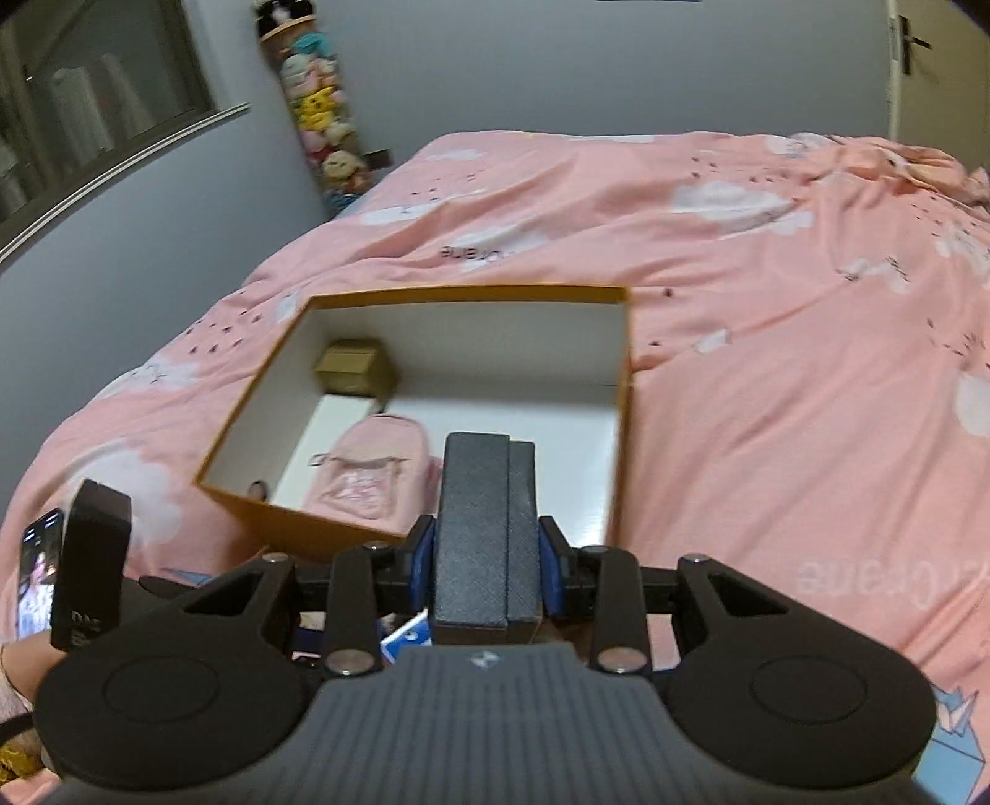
Operator: Looking at the picture, what's the actual width of the small gold box? Tell me briefly.
Robot: Looks like 6 centimeters.
Operator: Need depth of the pink pouch at (372, 476) from the camera. Answer in a sentence.
Robot: It's 33 centimeters away.
Operator: Tell me how far into the scene the pink patterned duvet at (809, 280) sits, measured from the camera. Answer in a sentence.
Robot: That's 44 centimeters.
Operator: how long the small gold box is? Tell me briefly.
Robot: Probably 8 centimeters.
